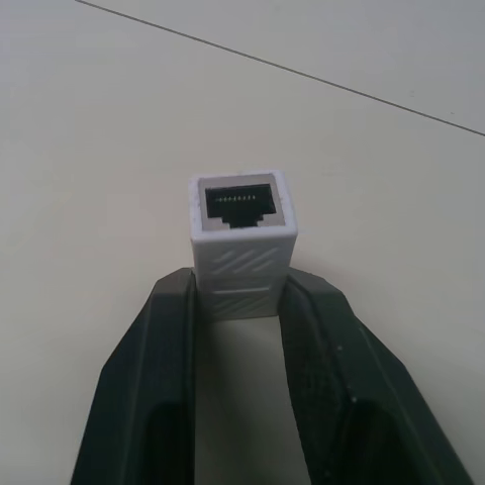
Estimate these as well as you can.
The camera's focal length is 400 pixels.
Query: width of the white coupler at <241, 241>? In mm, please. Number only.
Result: 20
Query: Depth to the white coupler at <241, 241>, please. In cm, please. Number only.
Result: 7.6
